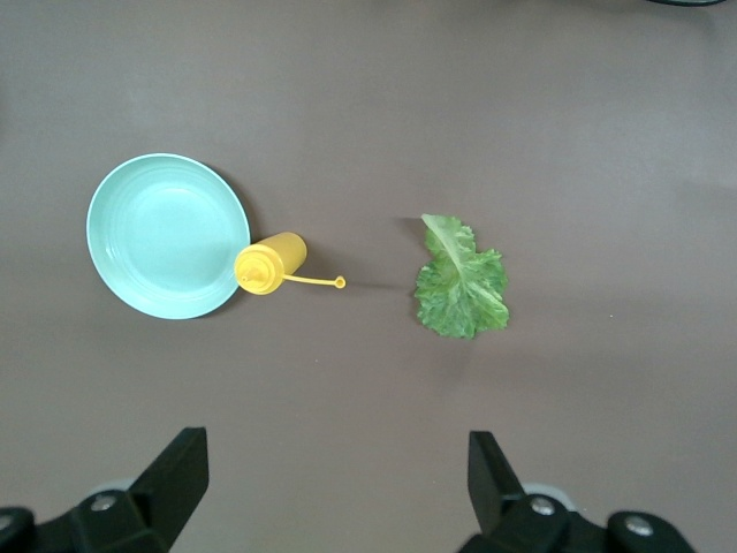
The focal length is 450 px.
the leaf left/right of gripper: right
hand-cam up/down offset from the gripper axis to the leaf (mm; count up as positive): 8
